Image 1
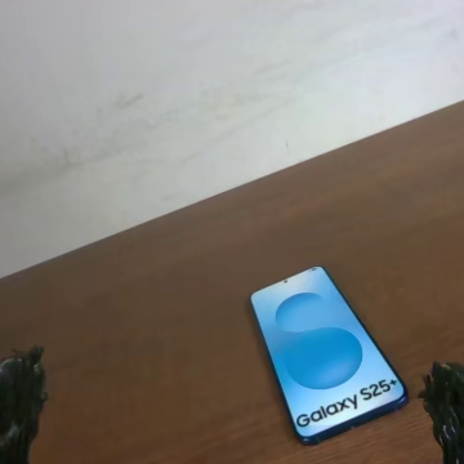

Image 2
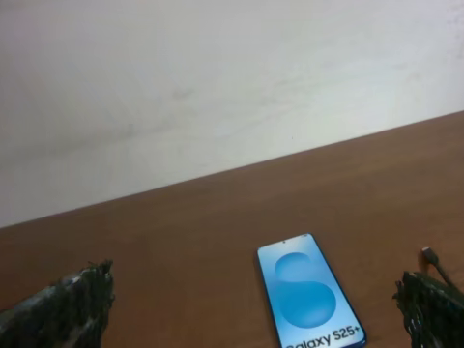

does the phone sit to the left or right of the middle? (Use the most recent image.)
Right

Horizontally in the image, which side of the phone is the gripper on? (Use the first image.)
Left

